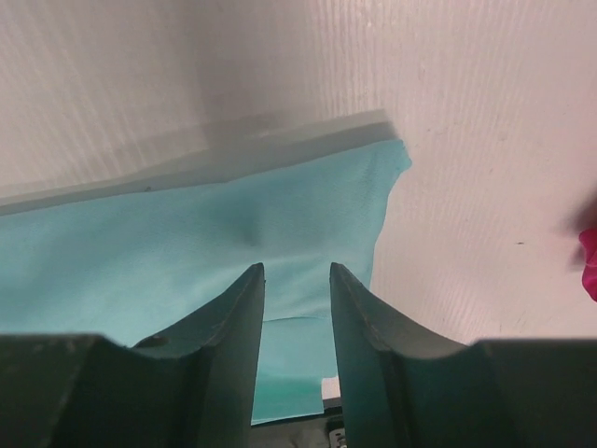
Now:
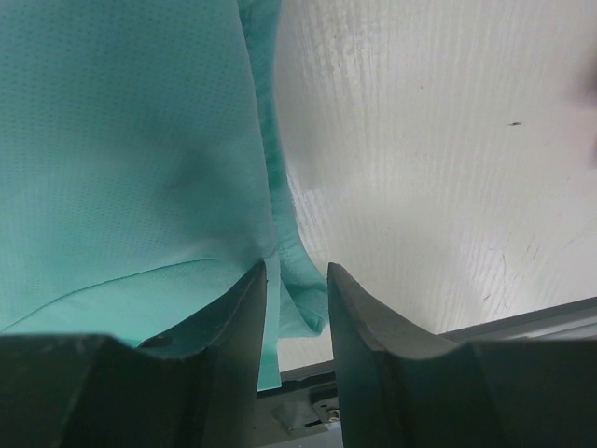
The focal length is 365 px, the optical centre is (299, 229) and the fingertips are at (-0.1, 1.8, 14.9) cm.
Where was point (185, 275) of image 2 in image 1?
[293, 326]
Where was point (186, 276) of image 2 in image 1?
[293, 327]
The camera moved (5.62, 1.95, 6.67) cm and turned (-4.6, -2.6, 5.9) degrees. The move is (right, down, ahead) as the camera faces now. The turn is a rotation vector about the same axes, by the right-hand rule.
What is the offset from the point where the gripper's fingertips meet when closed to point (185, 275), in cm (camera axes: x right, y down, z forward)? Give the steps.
Match in image 1: (293, 326)
Lens distortion: small
With the camera's turn undone = (293, 326) rotated by (4.6, 2.6, -5.9) degrees = (318, 295)
Parallax in x = 318 - 185 = 133 px
Pixels from centre = 318 - 299 = 19 px
Depth = (focal length × move right - pixels from centre × move ahead) / parallax = (365 × 5.62 - 19 × 6.67) / 133 = (2051.3 - 126.73) / 133 = 1924.57 / 133 = 14.5 cm
Right of the camera = (x - centre x) × depth / focal length = (185 - 299) × 14.5 / 365 = -4.5 cm
Down from the camera = (y - centre y) × depth / focal length = (275 - 229) × 14.5 / 365 = 1.8 cm
Offset = (right, down, depth) - fingertips = (-4.5, 1.8, 14.5) - (-0.1, 1.8, 14.9) = (-4.4, 0.0, -0.4) cm
Between the fingers? maybe
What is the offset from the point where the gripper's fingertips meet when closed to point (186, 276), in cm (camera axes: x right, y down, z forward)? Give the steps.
Match in image 1: (293, 327)
Lens distortion: small
With the camera's turn undone = (293, 327) rotated by (4.6, 2.6, -5.9) degrees = (318, 296)
Parallax in x = 318 - 186 = 132 px
Pixels from centre = 318 - 299 = 19 px
Depth = (focal length × move right - pixels from centre × move ahead) / parallax = (365 × 5.62 - 19 × 6.67) / 132 = (2051.3 - 126.73) / 132 = 1924.57 / 132 = 14.6 cm
Right of the camera = (x - centre x) × depth / focal length = (186 - 299) × 14.6 / 365 = -4.5 cm
Down from the camera = (y - centre y) × depth / focal length = (276 - 229) × 14.6 / 365 = 1.9 cm
Offset = (right, down, depth) - fingertips = (-4.5, 1.9, 14.6) - (-0.1, 1.8, 14.9) = (-4.4, 0.1, -0.3) cm
Between the fingers? maybe
